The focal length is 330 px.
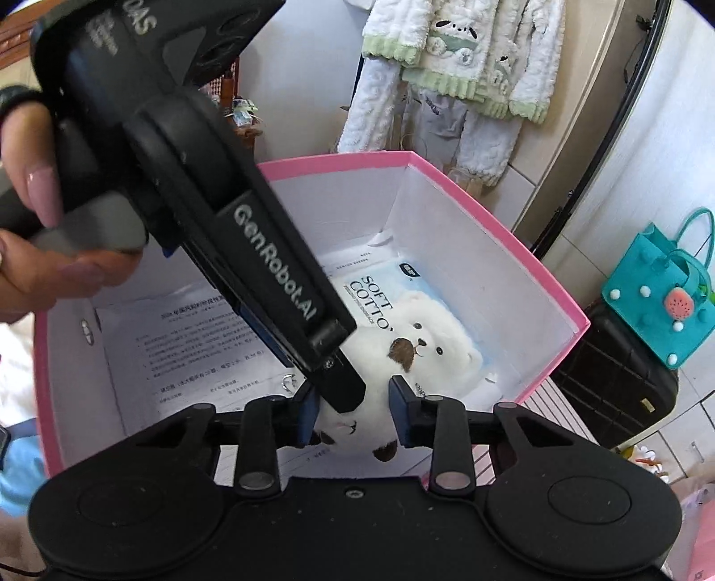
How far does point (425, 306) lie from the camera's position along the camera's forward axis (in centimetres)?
27.4

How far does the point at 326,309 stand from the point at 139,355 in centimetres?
19.1

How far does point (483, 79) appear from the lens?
2.073 feet

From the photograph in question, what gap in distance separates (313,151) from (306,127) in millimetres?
130

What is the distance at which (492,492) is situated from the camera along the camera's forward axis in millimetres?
49

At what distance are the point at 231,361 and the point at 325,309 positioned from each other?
16.3 cm

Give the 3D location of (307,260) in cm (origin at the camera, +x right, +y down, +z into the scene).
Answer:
(-1.1, -1.2, 8.2)

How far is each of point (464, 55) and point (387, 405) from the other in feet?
2.612

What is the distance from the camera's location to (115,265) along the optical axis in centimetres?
9.1

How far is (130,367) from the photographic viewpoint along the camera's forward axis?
7.85 inches

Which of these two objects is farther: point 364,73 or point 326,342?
point 364,73

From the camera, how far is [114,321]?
209mm

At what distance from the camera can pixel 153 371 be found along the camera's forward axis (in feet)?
0.672

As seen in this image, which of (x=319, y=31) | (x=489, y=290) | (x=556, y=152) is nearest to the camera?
(x=489, y=290)

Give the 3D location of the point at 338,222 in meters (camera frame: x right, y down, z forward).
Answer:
(-0.014, -0.079, 0.290)

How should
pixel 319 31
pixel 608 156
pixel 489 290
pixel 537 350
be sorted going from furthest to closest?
pixel 319 31 → pixel 608 156 → pixel 489 290 → pixel 537 350

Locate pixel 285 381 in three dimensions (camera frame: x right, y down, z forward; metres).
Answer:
(-0.046, 0.048, 0.220)

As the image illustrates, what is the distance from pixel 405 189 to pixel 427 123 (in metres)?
1.089

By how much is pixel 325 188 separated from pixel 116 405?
224 mm

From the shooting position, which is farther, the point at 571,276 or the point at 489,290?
the point at 571,276

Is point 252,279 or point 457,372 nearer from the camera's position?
point 252,279

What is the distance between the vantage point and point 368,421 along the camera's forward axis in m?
0.143

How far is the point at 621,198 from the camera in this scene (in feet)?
2.031
